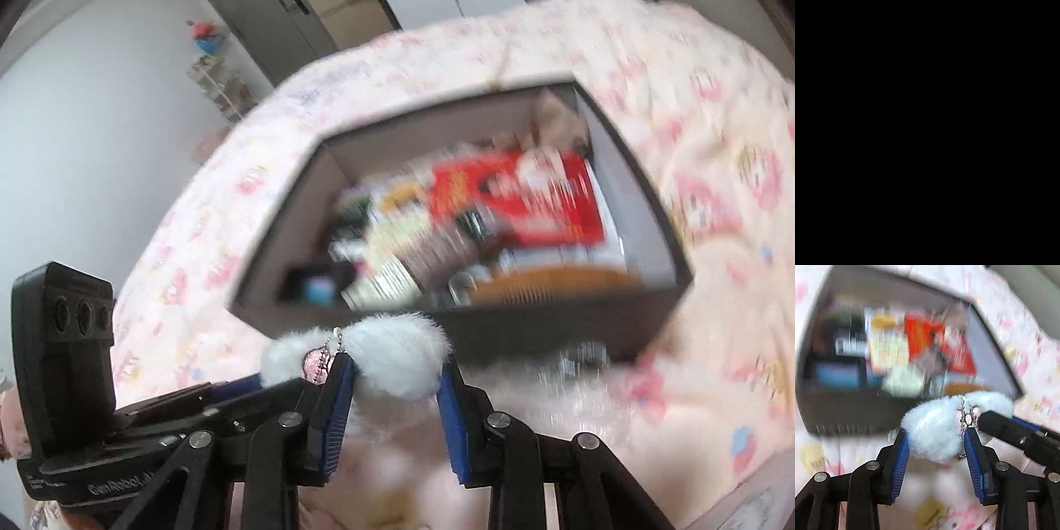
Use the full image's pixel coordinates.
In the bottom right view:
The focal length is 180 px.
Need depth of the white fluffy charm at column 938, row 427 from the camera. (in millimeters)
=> roughly 128 mm
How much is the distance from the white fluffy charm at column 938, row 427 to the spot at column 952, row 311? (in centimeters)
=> roughly 29.4 cm
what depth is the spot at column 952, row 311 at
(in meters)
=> roughly 0.340 m
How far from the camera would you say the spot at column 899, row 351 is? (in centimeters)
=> roughly 24.7 cm
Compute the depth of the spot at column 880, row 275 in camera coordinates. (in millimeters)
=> roughly 241 mm
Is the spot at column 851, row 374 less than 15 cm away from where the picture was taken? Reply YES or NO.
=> NO
